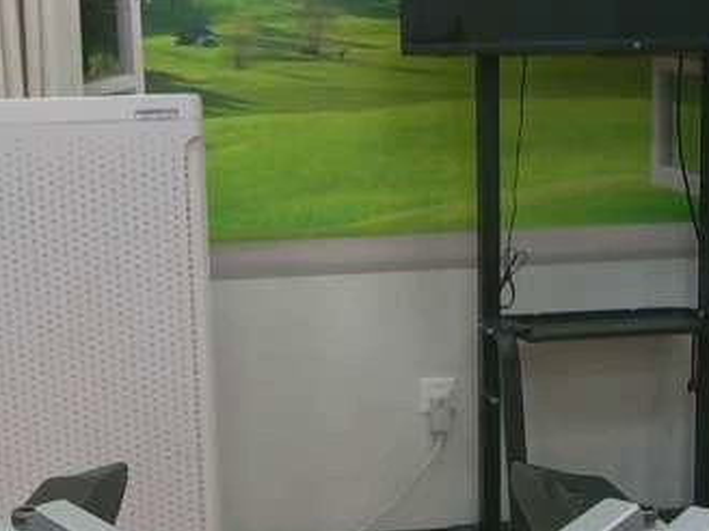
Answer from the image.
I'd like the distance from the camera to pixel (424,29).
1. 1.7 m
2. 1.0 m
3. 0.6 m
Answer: 1. 1.7 m
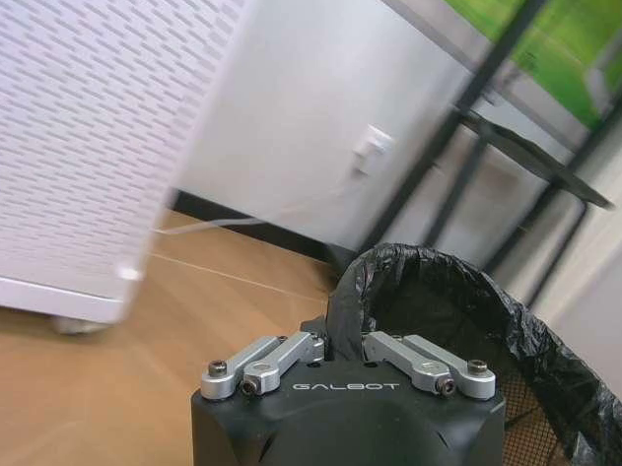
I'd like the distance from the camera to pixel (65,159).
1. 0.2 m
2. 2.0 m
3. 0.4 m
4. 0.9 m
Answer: 3. 0.4 m
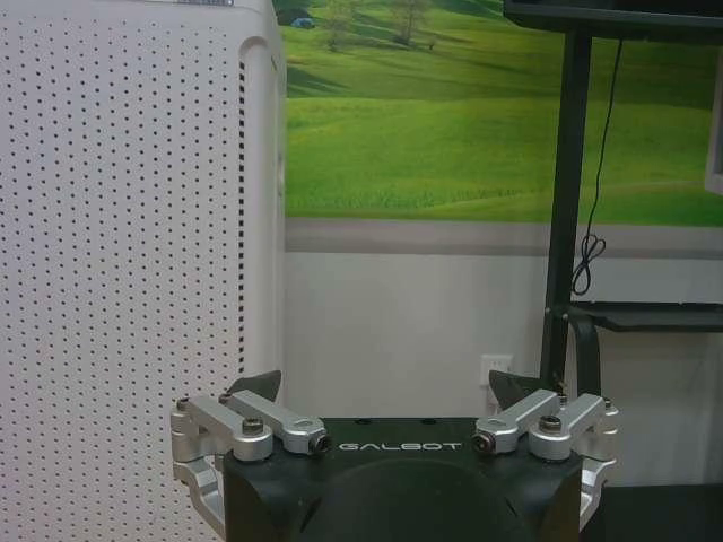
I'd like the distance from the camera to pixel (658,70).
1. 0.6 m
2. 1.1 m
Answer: 2. 1.1 m
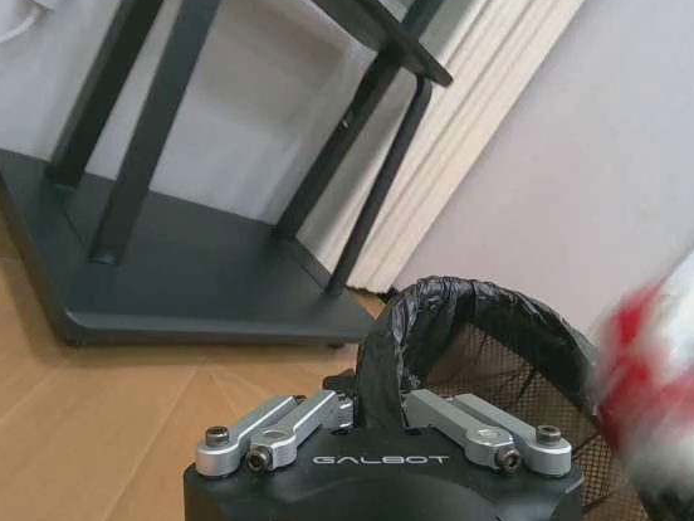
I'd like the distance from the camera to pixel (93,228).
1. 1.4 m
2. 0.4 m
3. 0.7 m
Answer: 3. 0.7 m
